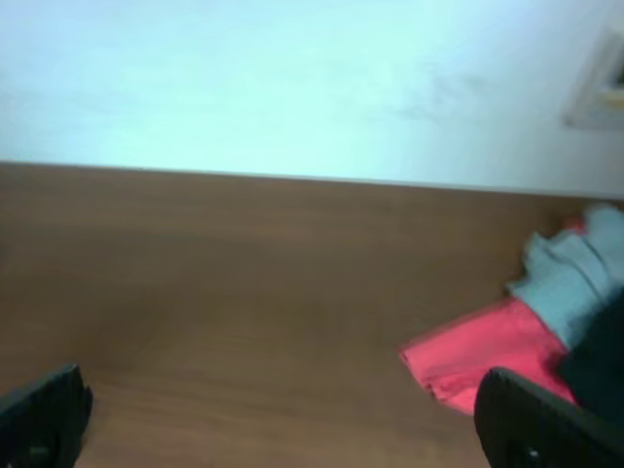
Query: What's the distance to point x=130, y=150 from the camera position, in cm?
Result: ~71 cm
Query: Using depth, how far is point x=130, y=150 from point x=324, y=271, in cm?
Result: ~41 cm
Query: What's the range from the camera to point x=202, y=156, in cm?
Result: ~72 cm
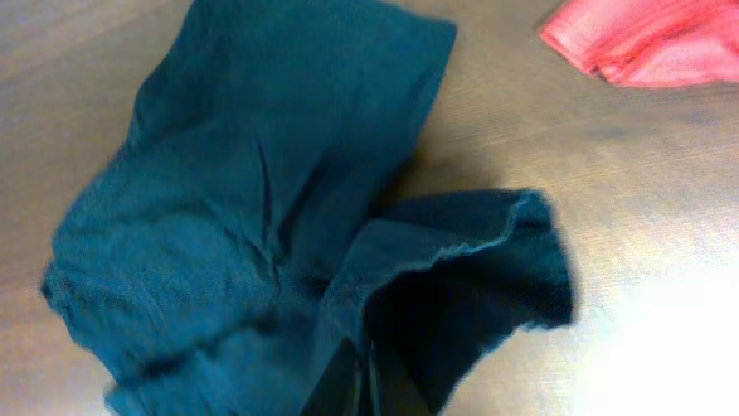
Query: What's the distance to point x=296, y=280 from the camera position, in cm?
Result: ~38 cm
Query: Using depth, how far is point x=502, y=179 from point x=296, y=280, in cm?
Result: ~20 cm
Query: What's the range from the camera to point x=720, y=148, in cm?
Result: ~29 cm
